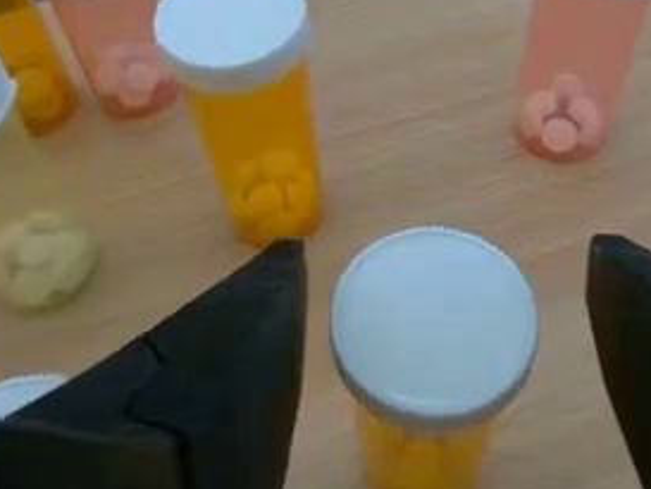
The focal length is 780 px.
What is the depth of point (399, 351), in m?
0.09
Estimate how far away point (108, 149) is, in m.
0.20
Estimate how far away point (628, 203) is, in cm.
18.1
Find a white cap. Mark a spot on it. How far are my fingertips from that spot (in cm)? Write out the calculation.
Where the fingertips would meet: at (446, 273), depth ≈ 11.0 cm
White cap: at (432, 311), depth ≈ 9.7 cm
Forward = object depth - fingertip depth = 9.7 - 11.0 = -1.3 cm
Right of the fingertips ≈ -0.3 cm
Down from the fingertips ≈ 0.3 cm
Straight-line distance = sqrt(forward^2 + right^2 + down^2) = sqrt((-1.3)^2 + (-0.3)^2 + 0.3^2) = 1.4 cm
